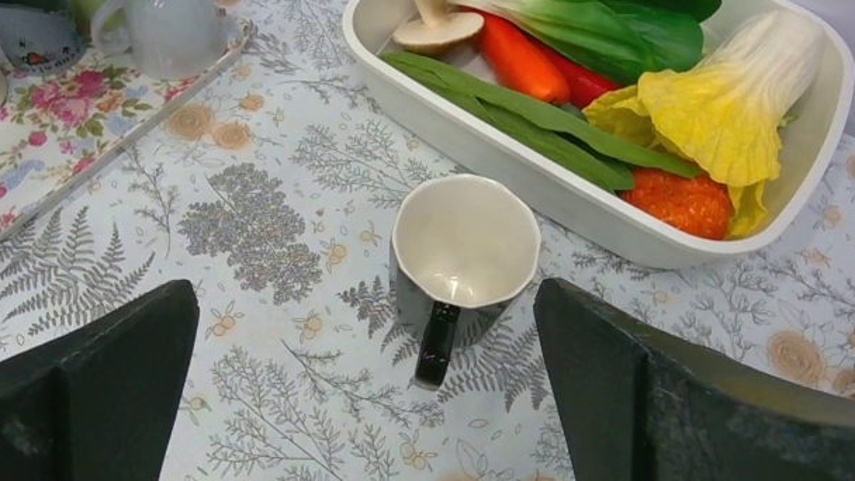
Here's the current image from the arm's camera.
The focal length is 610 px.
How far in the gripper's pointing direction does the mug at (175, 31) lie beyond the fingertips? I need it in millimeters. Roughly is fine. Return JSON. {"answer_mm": 356}
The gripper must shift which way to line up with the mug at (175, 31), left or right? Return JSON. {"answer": "left"}
